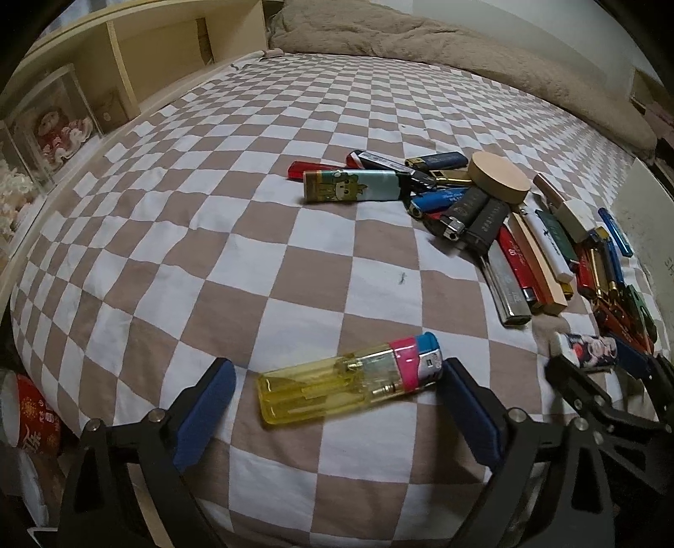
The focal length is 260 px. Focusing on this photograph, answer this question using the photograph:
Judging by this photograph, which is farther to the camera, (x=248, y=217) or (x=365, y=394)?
(x=248, y=217)

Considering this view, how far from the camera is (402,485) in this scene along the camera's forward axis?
84 millimetres

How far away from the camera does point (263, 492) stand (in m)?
0.081

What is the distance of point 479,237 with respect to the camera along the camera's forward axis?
0.466ft

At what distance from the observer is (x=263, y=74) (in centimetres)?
44.8

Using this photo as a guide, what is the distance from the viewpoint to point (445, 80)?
47.6 cm

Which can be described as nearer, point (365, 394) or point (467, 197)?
point (365, 394)

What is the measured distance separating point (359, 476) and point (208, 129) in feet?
1.250

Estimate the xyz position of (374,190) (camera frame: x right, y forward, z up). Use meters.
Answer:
(0.029, 0.177, 0.072)

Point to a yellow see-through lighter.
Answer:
(337,386)

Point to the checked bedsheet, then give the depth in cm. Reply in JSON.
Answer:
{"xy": [252, 210], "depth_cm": 17.0}

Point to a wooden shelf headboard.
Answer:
[126,63]

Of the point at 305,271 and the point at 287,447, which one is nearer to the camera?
the point at 287,447

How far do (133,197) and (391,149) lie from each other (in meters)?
0.268

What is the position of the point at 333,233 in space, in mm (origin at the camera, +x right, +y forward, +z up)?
(-1, 160, 35)

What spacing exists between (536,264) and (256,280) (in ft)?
0.619

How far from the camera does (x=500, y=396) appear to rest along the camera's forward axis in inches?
4.03

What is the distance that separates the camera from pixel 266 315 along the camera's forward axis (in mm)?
124

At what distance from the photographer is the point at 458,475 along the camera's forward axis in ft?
0.277

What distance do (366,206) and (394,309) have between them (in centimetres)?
8.6
